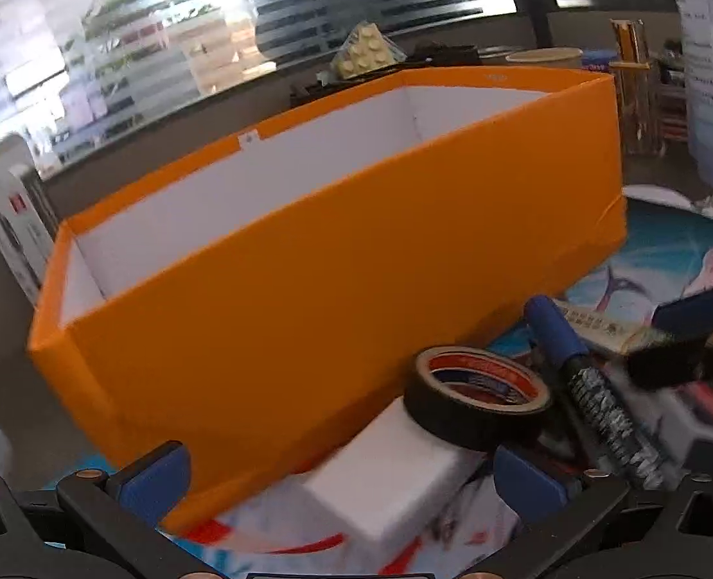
Give me the depth of the white block located at 394,483. (Unit: cm) Round it.
It's about 15 centimeters away.
camera to the spot at pixel 85,7 distance pls
(Unit: cm) Round it.
Roughly 35 centimeters from the viewpoint.
quick check: the spot at pixel 425,276 or the spot at pixel 302,568 closer to cam?
That's the spot at pixel 302,568.
Which is more close to camera, the spot at pixel 633,36 or the spot at pixel 660,508?
The spot at pixel 660,508, it seems.
distance from camera to the spot at pixel 347,130? (Unit: cm) Round it.
It's about 36 centimeters away.
